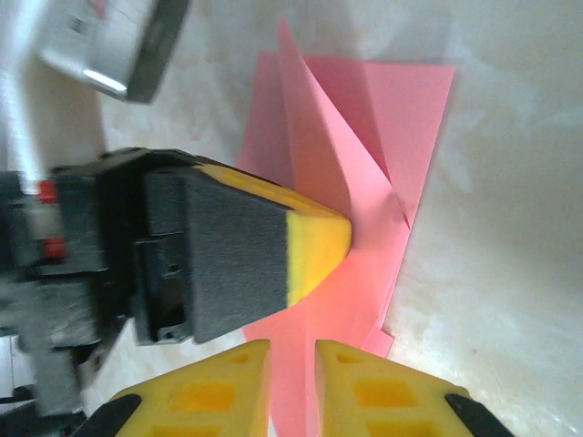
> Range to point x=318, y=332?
Maybe 0.167 m.
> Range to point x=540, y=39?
Maybe 0.100 m.
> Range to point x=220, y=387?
Maybe 0.071 m.
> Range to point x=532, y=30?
Maybe 0.101 m.
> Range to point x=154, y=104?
Maybe 0.241 m.
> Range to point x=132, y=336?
Maybe 0.305 m.
